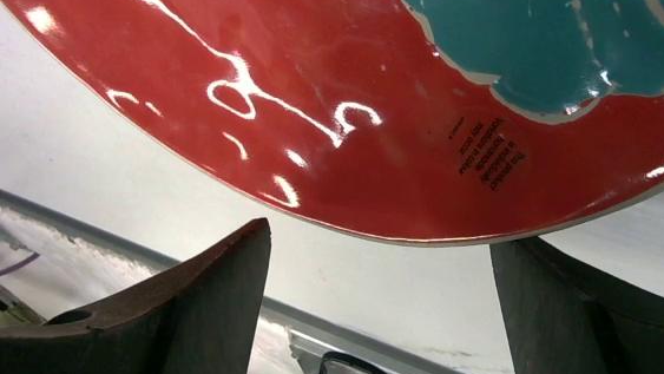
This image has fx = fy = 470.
How far away from the fingertips is the plate at <420, 57> (centimeters)? Round it. Format: JSON Answer: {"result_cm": 6}
